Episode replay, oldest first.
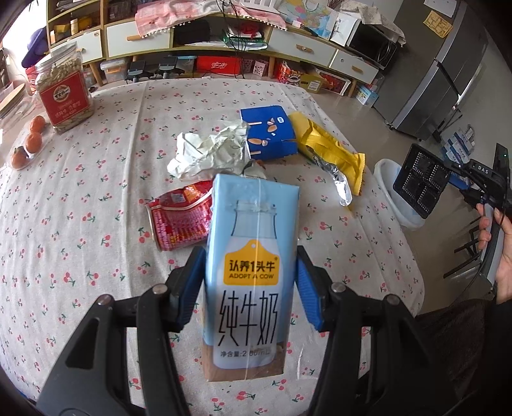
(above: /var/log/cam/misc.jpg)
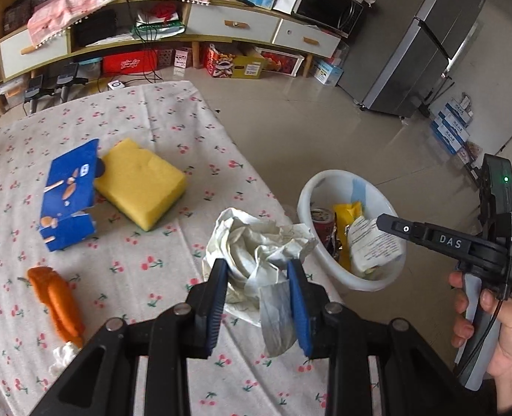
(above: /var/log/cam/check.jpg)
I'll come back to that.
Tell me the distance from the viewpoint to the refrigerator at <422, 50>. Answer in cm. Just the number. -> 91.2
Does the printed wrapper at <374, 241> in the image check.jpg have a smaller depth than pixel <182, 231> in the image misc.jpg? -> No.
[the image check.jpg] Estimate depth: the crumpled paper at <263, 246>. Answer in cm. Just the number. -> 11.4
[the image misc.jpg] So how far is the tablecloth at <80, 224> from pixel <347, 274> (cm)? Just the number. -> 32.5
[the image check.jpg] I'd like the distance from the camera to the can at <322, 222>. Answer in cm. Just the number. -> 29.0
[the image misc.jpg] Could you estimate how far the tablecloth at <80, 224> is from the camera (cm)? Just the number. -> 16.5
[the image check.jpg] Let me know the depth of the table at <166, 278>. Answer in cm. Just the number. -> 17.3
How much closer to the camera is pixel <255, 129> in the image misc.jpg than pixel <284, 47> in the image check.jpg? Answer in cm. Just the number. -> 79.9
